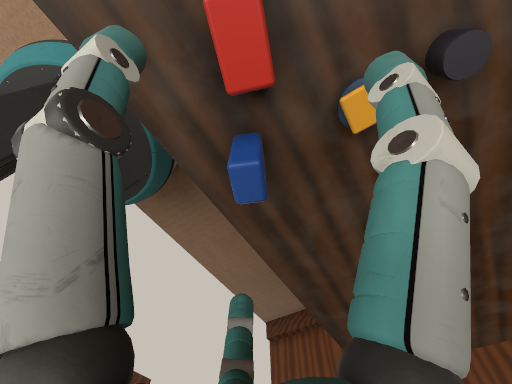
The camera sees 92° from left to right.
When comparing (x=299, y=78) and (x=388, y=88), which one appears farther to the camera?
(x=299, y=78)

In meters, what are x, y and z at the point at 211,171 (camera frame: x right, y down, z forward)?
(-0.052, -0.024, 0.289)

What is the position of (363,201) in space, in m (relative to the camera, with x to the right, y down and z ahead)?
(0.134, 0.012, 0.312)

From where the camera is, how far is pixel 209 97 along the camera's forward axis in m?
0.244

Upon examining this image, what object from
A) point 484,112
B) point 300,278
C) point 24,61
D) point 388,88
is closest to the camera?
point 388,88

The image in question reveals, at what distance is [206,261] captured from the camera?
5.047 feet

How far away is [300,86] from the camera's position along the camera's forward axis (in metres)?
0.238

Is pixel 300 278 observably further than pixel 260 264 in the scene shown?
No

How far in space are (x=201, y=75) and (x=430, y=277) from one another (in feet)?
0.793

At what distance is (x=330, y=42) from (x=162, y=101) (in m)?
0.165

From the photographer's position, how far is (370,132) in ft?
0.863

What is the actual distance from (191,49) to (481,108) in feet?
0.943

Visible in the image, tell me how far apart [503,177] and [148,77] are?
406 millimetres

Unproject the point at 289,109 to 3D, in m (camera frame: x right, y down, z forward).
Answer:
(0.034, -0.083, 0.250)

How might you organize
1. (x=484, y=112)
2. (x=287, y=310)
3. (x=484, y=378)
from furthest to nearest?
(x=287, y=310), (x=484, y=378), (x=484, y=112)

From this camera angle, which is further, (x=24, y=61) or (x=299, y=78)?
(x=24, y=61)

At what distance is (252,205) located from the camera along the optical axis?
31.5cm

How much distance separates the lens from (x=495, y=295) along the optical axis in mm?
415

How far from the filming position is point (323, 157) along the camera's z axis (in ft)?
0.915

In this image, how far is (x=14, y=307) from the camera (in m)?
0.036

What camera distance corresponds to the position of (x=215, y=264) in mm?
1553

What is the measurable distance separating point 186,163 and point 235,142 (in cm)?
7.3

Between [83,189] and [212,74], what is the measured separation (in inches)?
8.50
